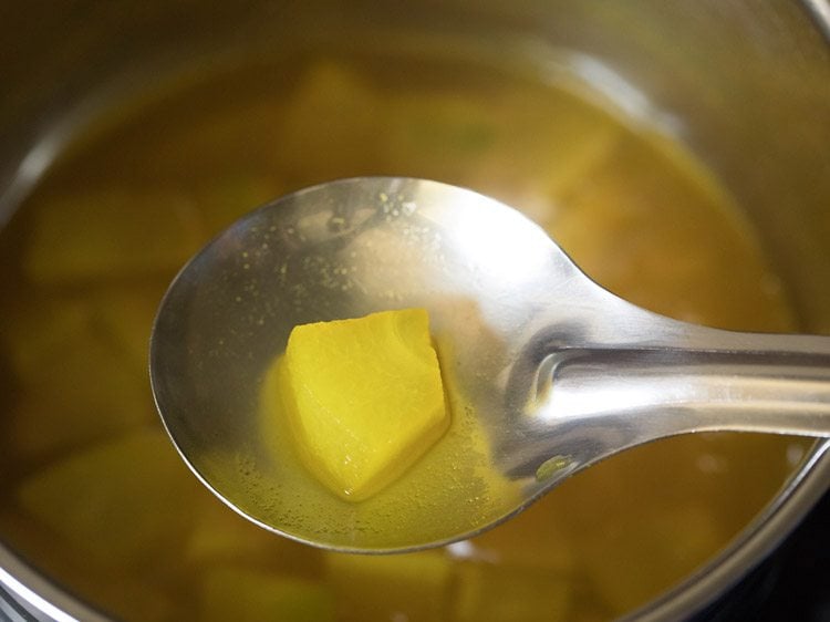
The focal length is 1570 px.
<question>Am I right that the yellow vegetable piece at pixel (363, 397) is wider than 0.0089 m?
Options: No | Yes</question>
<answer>Yes</answer>
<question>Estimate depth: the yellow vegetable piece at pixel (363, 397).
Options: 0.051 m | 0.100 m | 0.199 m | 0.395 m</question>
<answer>0.199 m</answer>
